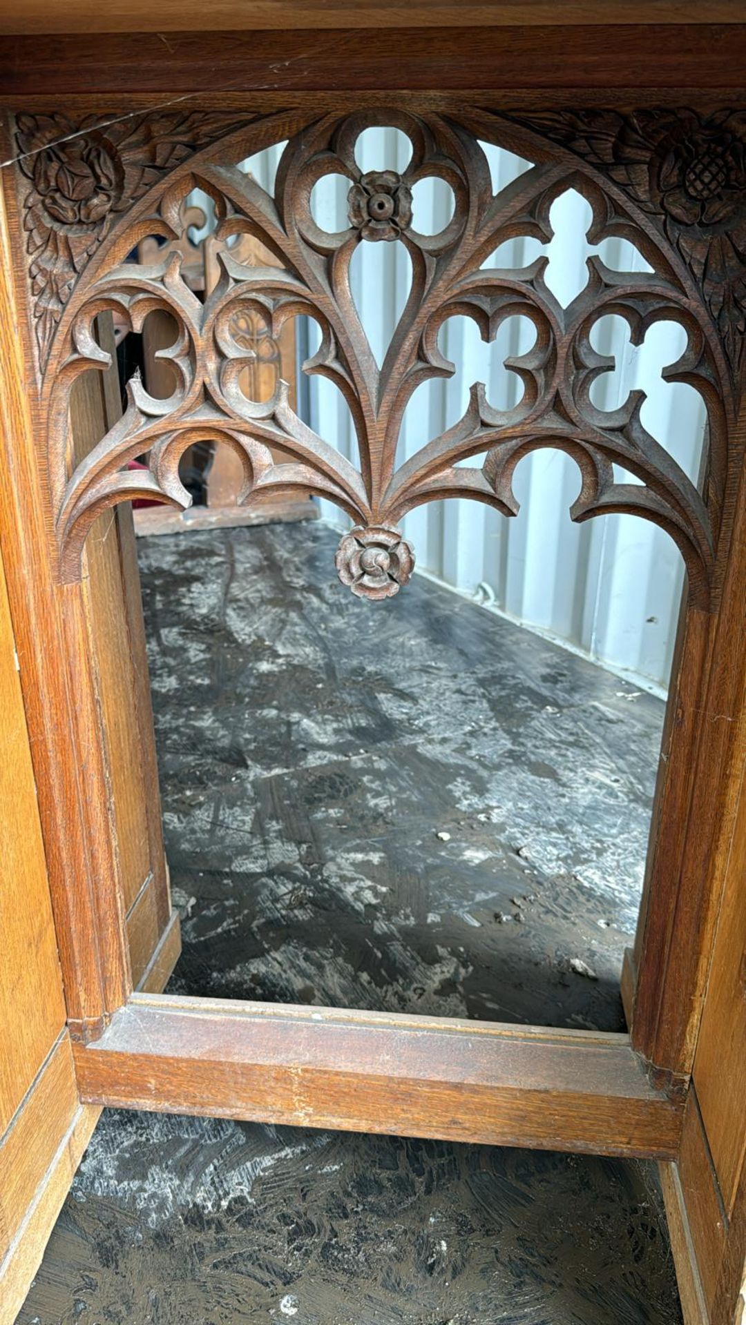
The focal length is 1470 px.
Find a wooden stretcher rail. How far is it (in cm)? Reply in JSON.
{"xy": [378, 1075], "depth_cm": 136.4}
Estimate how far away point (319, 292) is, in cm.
118.9
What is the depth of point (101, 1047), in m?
1.392
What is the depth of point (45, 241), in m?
1.188
